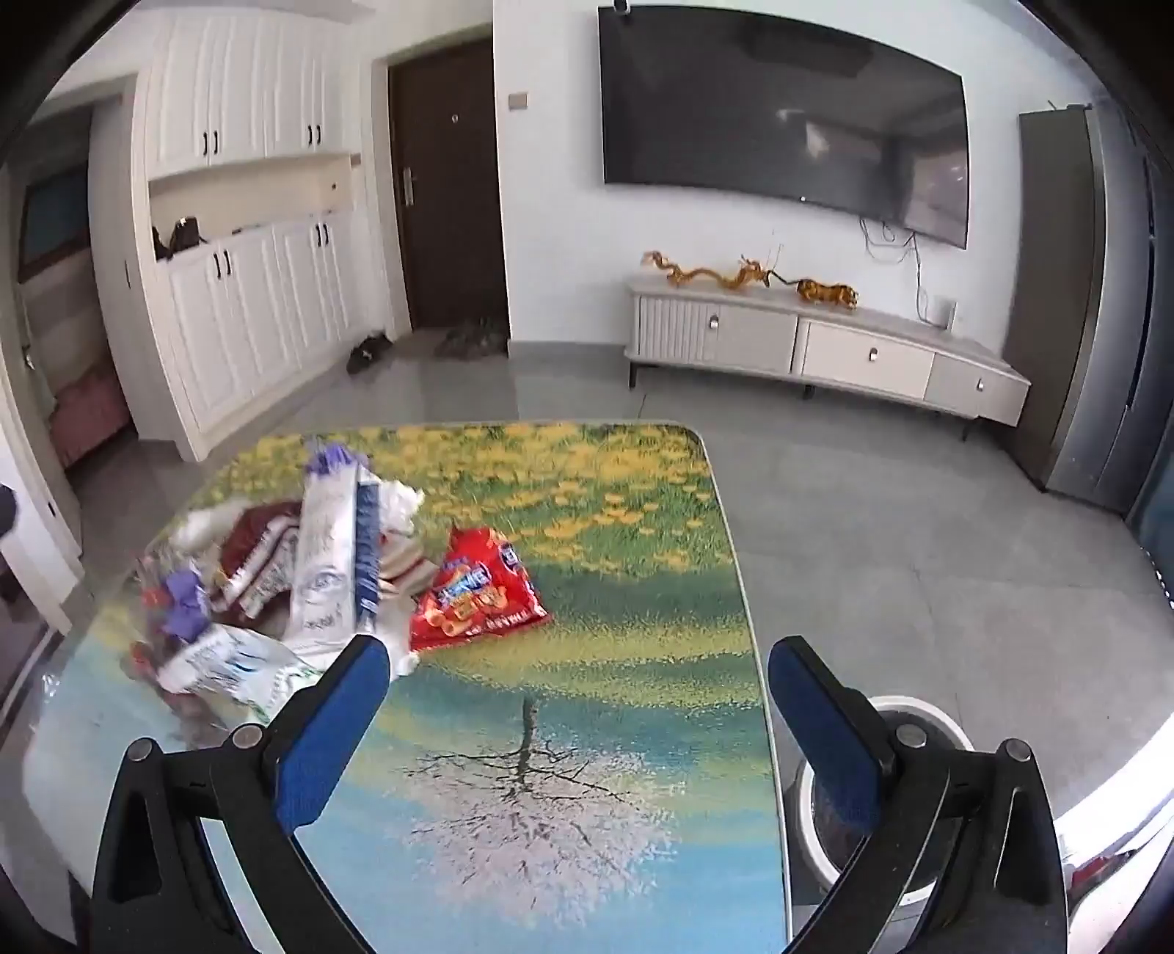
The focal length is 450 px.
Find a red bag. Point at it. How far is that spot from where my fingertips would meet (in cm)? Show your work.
Where the fingertips would meet: at (582, 636), depth ~ 12.9 cm
Red bag: at (477, 586), depth ~ 26.3 cm
Ahead = object depth - fingertip depth = 26.3 - 12.9 = 13.4 cm
Right of the fingertips ~ -6.2 cm
Down from the fingertips ~ 0.8 cm
Distance = sqrt(ahead**2 + right**2 + down**2) = sqrt(13.4**2 + (-6.2)**2 + 0.8**2) = 14.8 cm
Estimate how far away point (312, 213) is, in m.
1.989
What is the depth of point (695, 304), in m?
1.460
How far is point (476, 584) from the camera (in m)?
0.263
